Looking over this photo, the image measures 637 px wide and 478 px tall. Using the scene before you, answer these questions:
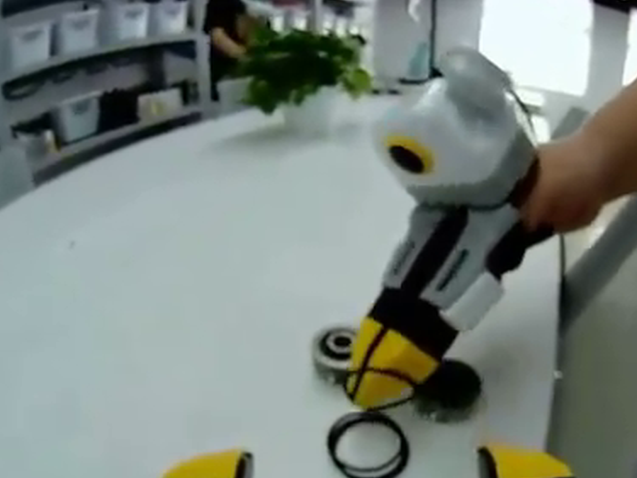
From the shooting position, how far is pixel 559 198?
18.1 cm

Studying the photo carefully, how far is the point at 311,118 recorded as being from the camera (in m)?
0.875

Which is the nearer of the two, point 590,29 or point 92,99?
point 92,99

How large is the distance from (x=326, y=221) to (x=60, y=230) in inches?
17.94

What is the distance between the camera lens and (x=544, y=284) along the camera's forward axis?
30.8 centimetres

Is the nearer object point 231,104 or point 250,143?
point 250,143

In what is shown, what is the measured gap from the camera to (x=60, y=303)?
0.319 m

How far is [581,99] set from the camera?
11.848 feet

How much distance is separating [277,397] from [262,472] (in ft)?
0.182

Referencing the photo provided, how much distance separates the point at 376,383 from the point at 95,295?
1.017ft

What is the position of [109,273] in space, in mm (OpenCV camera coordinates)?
(-243, 31, 367)

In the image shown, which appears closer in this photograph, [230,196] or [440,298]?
[440,298]

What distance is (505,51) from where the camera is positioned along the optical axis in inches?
153.97

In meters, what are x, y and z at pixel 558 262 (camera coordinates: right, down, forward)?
(0.269, 0.020, 0.343)

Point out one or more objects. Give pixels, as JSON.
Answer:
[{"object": "loose black rubber ring", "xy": [367, 446]}]

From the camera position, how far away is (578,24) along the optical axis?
3.224m

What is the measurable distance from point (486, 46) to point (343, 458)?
521.2cm

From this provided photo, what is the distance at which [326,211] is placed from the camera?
47.2 centimetres
